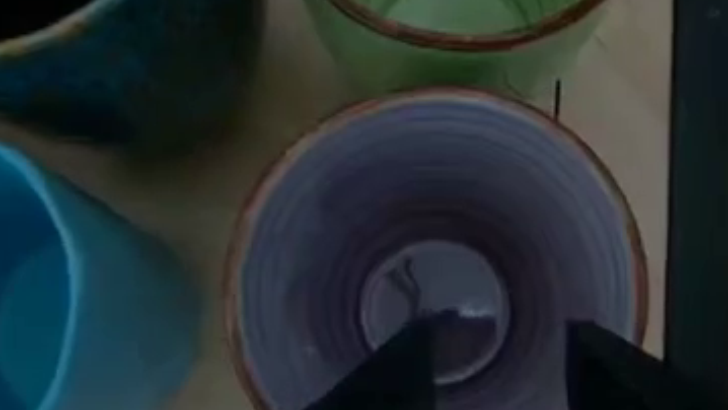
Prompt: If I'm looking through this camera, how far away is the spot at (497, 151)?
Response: 12.1 cm

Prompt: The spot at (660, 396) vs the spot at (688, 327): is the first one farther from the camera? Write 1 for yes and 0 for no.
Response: 0

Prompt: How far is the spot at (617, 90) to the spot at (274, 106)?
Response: 14.4 cm

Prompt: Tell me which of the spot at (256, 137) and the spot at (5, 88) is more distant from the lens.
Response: the spot at (256, 137)

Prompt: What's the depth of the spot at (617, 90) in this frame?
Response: 27.5 cm

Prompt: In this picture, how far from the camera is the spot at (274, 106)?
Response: 26.4 cm

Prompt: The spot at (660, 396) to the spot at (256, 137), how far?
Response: 20.9 cm

